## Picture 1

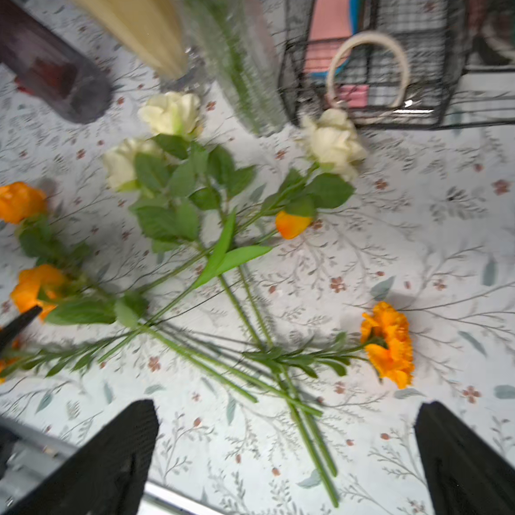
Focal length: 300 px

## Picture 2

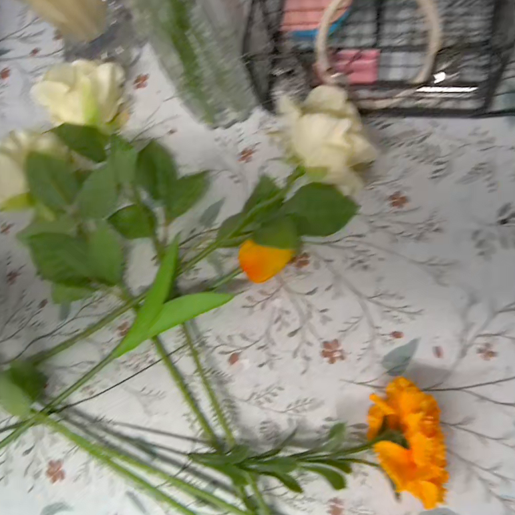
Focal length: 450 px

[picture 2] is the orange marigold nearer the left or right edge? right
